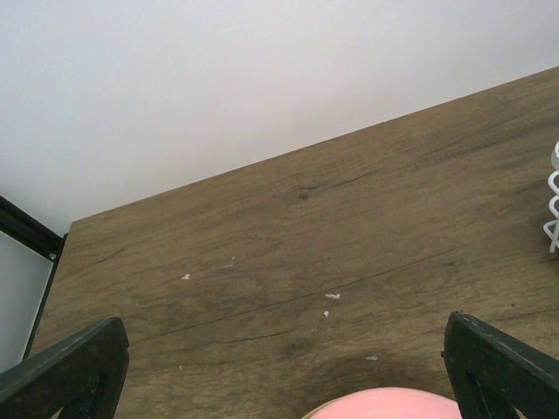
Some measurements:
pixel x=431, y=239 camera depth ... 0.363 m.
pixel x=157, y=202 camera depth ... 0.523 m.
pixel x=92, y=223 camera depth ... 0.538 m.
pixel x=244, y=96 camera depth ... 0.433 m.
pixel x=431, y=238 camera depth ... 0.363 m.
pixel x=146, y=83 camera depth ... 0.400 m.
